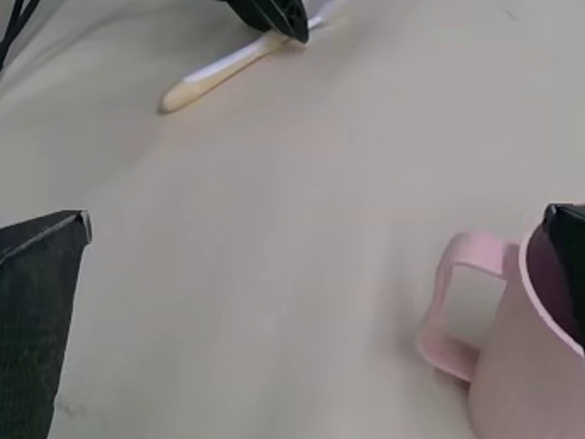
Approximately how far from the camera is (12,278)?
75 millimetres

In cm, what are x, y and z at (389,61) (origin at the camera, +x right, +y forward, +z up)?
(6.9, 47.4, 11.3)

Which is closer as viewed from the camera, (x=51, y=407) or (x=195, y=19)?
(x=51, y=407)

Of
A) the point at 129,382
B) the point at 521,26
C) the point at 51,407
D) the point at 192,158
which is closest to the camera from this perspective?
the point at 51,407

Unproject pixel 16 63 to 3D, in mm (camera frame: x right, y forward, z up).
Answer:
(-187, 445, 106)

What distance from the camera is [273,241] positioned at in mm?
355

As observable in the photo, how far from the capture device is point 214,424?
28.6 centimetres

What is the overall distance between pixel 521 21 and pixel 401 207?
25.0 centimetres

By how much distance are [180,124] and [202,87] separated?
0.031 metres

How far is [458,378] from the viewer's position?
30.5cm

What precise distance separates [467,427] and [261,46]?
28.4 centimetres

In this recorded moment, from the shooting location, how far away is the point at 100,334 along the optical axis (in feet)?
1.022

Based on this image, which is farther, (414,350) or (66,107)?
(66,107)

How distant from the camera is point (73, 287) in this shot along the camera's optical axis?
0.321ft

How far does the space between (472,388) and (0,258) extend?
0.249 m

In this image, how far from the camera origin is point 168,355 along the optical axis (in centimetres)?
30.7

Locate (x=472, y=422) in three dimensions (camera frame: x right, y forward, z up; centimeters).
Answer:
(7.7, 28.9, -8.6)

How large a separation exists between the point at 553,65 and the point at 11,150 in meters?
0.380

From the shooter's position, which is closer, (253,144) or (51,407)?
(51,407)

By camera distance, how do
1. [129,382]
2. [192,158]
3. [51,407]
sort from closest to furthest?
[51,407]
[129,382]
[192,158]

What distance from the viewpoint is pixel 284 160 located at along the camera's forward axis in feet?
1.309

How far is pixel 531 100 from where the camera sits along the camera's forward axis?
1.498 feet

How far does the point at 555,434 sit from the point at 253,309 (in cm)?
14.4
